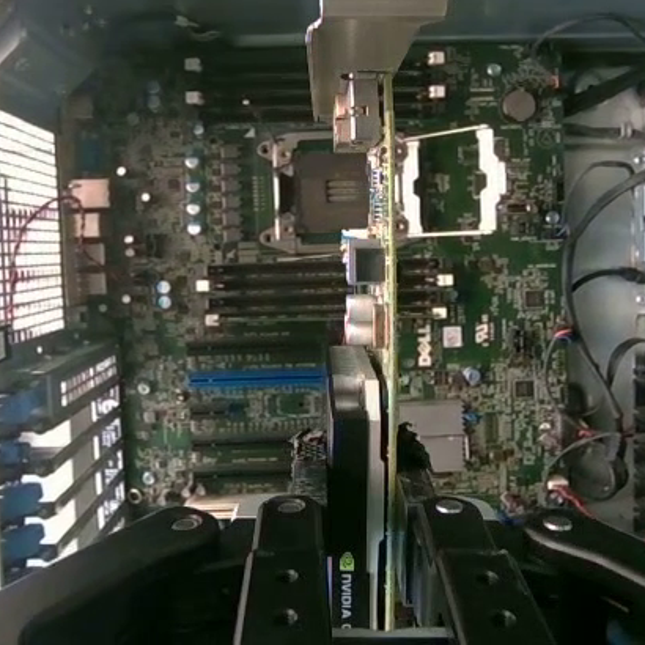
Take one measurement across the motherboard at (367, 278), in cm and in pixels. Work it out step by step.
True span ≈ 29.6 cm
Edge pixels: (85, 278), (557, 278)
Apparent span = 557 - 85 = 472 px
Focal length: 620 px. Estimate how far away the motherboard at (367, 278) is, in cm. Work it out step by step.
Distance from the camera = focal length · true span / apparent span = 620 · 29.6 / 472 = 38.9 cm
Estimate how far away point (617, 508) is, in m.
0.393
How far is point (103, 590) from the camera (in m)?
0.081
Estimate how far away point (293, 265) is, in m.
0.391
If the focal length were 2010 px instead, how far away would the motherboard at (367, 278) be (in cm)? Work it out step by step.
Distance from the camera = focal length · true span / apparent span = 2010 · 29.6 / 472 = 126.1 cm
